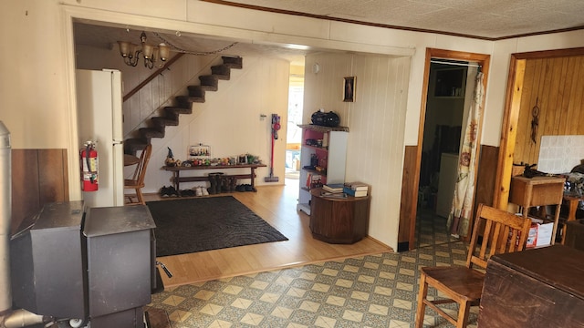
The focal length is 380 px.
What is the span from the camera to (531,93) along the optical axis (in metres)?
4.42

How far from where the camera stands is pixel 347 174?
4.95m

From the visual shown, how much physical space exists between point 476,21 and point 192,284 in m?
3.33

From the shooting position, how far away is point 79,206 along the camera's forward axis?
7.48ft

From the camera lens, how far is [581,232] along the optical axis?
3016 mm

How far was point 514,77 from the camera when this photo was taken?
157 inches

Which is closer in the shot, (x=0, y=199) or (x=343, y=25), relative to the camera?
(x=0, y=199)

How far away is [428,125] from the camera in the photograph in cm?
585

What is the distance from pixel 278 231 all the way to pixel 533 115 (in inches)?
130

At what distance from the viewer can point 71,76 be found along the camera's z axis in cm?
258

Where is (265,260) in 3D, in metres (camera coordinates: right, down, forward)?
(-0.26, 0.94, 3.73)

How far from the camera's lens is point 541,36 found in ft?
12.3

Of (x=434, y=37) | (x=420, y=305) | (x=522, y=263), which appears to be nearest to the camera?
(x=522, y=263)

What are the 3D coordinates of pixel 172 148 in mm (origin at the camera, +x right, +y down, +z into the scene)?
(-2011, -268, 6414)

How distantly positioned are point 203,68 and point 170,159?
1.69m

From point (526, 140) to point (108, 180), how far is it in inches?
177

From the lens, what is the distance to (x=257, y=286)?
3205mm

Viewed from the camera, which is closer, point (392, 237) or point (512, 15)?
point (512, 15)

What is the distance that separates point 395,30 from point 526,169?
2.22 metres

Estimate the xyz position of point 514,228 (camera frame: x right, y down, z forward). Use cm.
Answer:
(139, 40, 240)

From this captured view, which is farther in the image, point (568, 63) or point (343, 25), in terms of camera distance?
point (568, 63)

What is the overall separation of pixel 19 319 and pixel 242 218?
10.3ft

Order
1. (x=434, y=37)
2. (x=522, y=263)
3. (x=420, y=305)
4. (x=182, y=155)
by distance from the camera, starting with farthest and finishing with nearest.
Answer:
(x=182, y=155) > (x=434, y=37) > (x=420, y=305) > (x=522, y=263)
